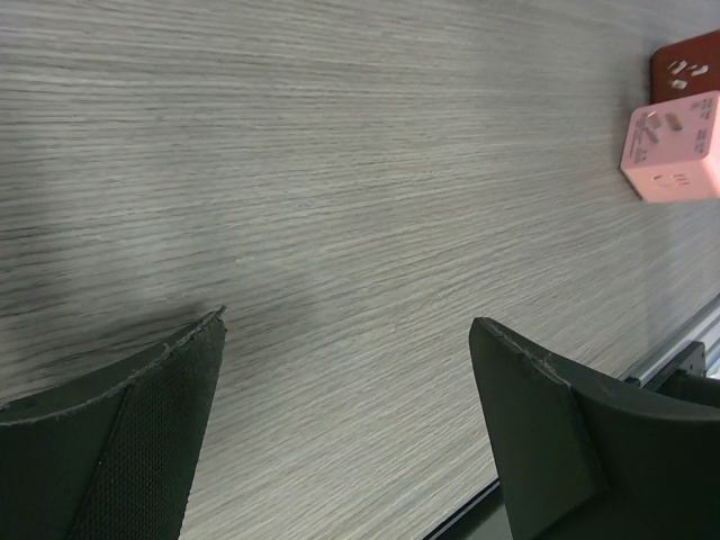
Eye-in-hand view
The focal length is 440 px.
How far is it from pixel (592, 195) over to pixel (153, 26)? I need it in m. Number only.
0.308
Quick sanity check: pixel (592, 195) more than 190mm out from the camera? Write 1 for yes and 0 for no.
1
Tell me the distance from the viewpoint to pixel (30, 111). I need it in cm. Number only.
12.2
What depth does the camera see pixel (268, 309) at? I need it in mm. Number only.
170
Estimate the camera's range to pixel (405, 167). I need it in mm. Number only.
212
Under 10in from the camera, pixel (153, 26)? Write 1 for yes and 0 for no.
1
